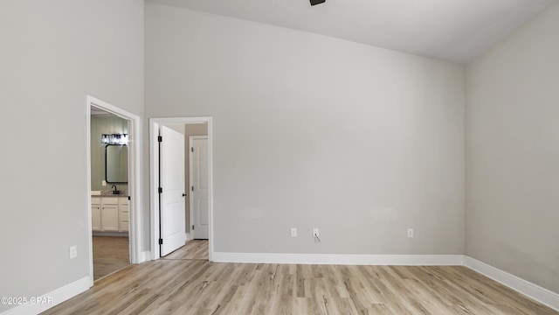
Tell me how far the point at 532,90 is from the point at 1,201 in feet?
16.5

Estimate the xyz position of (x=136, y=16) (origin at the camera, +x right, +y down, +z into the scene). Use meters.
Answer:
(-2.08, -2.06, 4.14)

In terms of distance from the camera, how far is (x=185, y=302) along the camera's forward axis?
282cm

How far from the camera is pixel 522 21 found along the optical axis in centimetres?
304

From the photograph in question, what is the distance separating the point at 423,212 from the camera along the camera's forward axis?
4.04m

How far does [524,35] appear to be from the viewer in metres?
3.06

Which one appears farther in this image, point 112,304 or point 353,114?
point 353,114

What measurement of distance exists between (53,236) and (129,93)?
2071mm

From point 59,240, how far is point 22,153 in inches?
36.2

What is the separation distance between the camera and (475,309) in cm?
268

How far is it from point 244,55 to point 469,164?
140 inches

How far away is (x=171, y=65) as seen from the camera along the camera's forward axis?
4.27 metres

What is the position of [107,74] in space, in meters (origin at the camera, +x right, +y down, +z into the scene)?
(-2.14, -1.03, 3.54)

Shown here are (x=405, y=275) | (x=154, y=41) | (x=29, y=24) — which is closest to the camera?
(x=29, y=24)

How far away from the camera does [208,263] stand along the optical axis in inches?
160

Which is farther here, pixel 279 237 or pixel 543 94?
pixel 279 237

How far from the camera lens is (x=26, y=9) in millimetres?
2477

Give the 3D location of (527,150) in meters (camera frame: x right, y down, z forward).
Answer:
(2.64, -0.08, 3.01)

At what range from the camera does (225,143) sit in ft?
13.7

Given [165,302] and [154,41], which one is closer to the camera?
[165,302]

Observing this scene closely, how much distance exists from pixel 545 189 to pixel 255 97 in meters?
3.50

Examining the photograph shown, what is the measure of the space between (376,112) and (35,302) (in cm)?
435

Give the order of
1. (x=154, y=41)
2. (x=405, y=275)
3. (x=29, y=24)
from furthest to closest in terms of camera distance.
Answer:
(x=154, y=41) → (x=405, y=275) → (x=29, y=24)
